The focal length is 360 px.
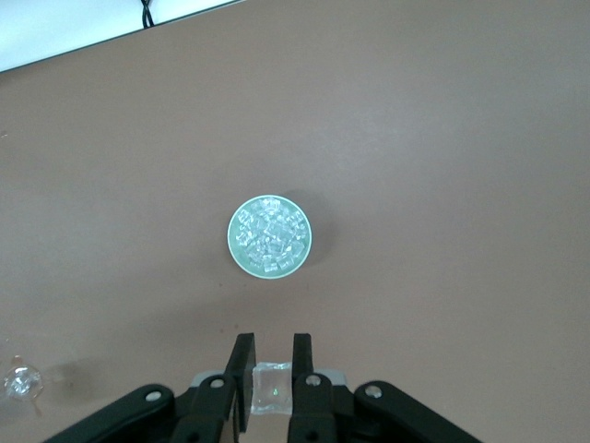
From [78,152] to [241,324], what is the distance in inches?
16.33

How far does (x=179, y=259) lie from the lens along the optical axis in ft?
2.067

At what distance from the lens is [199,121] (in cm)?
60.6

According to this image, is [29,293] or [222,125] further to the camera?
[29,293]

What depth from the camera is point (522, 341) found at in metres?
0.620

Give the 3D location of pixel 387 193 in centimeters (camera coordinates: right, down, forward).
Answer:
(15.3, -5.0, 60.5)

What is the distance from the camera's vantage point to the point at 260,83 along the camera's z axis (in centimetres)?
59.7

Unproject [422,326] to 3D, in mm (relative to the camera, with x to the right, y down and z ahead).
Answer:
(220, 181, 624)

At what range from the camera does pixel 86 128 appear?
0.615m

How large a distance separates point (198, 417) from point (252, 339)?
7.5 cm

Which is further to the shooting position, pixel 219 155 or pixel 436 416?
pixel 219 155

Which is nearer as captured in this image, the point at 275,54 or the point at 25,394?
the point at 275,54

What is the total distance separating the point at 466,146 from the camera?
59.3 cm

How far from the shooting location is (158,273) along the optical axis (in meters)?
0.634

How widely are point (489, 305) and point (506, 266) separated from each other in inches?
2.95

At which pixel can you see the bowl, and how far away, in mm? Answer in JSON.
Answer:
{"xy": [270, 236], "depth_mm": 583}

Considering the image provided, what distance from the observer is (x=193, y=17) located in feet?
1.938

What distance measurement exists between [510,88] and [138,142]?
2.069 ft
